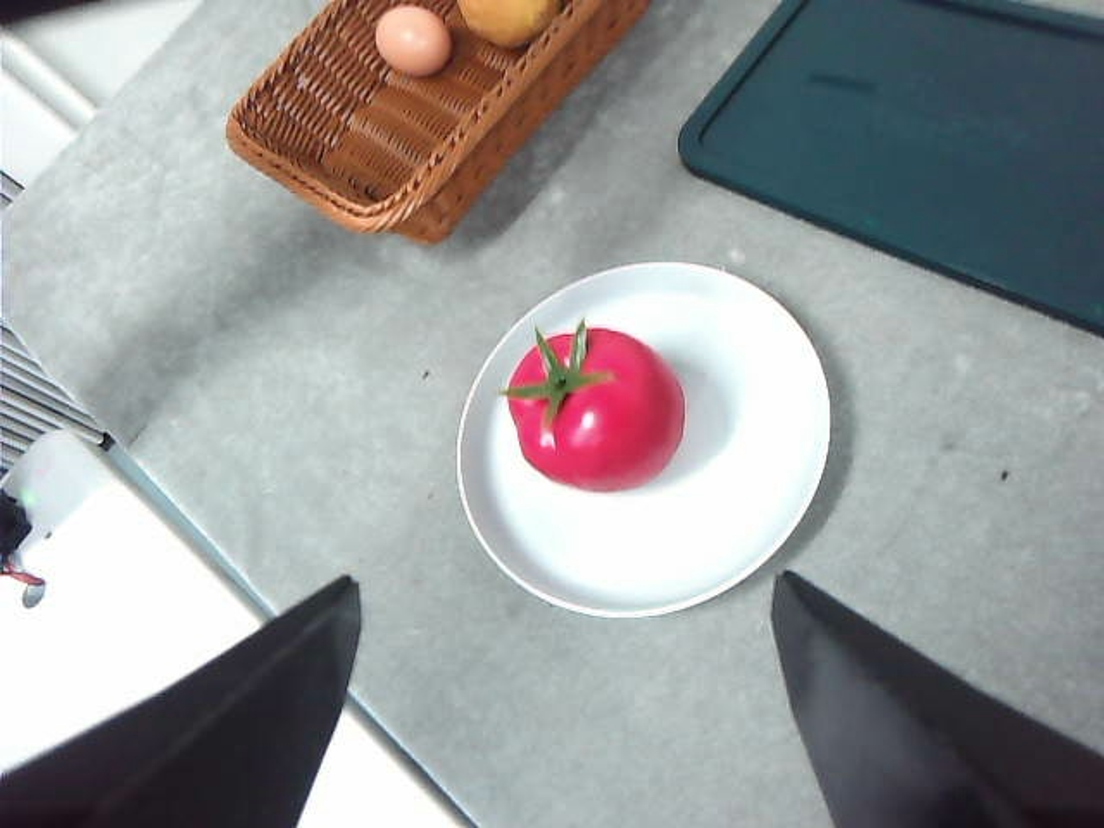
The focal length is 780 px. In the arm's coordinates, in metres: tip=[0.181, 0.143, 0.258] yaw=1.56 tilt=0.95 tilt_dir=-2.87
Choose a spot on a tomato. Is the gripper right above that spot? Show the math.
Tomato: at (595, 401)
Where the gripper would land: (776, 759)
Offset right in the image ≈ -0.048 m
Offset up in the image ≈ 0.135 m
Image right, in the arm's axes = (cos(yaw), sin(yaw)) = (cos(1.56), sin(1.56)) = (0.011, 1.000)
Image up, in the arm's axes = (-sin(yaw), cos(yaw)) = (-1.000, 0.011)
Move = offset right × image right + offset up × image up = -0.048 × (0.011, 1.000) + 0.135 × (-1.000, 0.011) = (-0.136, -0.047) m
New position = tip + move = (0.181, 0.143) + (-0.136, -0.047) = (0.045, 0.096) m
Distance to move = √((-0.136)² + (-0.047)²) = 0.144 m
Lined up (within 0.02 m)? 0.144 ≥ 0.02, so no
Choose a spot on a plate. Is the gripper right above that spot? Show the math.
Plate: at (658, 547)
Where the gripper would land: (776, 759)
Offset right in the image ≈ -0.041 m
Offset up in the image ≈ 0.091 m
Image right, in the arm's axes = (cos(yaw), sin(yaw)) = (cos(1.56), sin(1.56)) = (0.011, 1.000)
Image up, in the arm's axes = (-sin(yaw), cos(yaw)) = (-1.000, 0.011)
Move = offset right × image right + offset up × image up = -0.041 × (0.011, 1.000) + 0.091 × (-1.000, 0.011) = (-0.091, -0.040) m
New position = tip + move = (0.181, 0.143) + (-0.091, -0.040) = (0.090, 0.103) m
Distance to move = √((-0.091)² + (-0.040)²) = 0.099 m
Lined up (within 0.02 m)? 0.099 ≥ 0.02, so no
